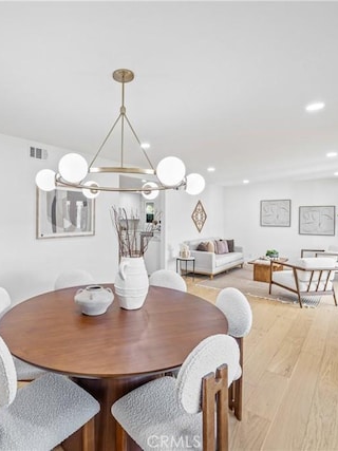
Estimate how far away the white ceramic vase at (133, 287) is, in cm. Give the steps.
Edge pixels: (129, 257), (132, 310)
Physical size ~ 34.4 cm
Size in pixels = sqrt((132 - 129)**2 + (310 - 257)**2) = 53 px
Focal length ~ 280 px
Distance = focal length * physical size / size in pixels = 280 * 34.4 / 53 = 181.7 cm
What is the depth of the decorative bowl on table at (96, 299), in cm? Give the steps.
Edge pixels: (73, 298), (114, 298)
Physical size ~ 24.7 cm
Size in pixels = 114 - 73 = 41 px
Distance = focal length * physical size / size in pixels = 280 * 24.7 / 41 = 168.7 cm
